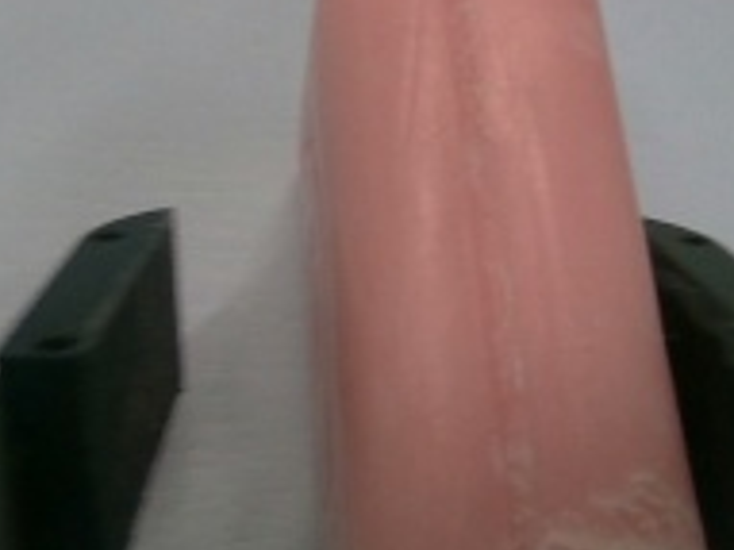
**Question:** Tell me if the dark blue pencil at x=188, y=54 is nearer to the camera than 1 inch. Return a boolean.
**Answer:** This photo doesn't show any dark blue pencil.

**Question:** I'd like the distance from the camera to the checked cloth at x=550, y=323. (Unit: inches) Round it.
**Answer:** I can't see the checked cloth here.

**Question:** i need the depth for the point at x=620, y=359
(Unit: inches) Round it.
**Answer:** 3 inches

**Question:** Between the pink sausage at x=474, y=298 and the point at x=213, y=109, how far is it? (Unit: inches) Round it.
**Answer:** 3 inches

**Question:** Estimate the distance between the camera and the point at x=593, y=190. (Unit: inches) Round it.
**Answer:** 3 inches

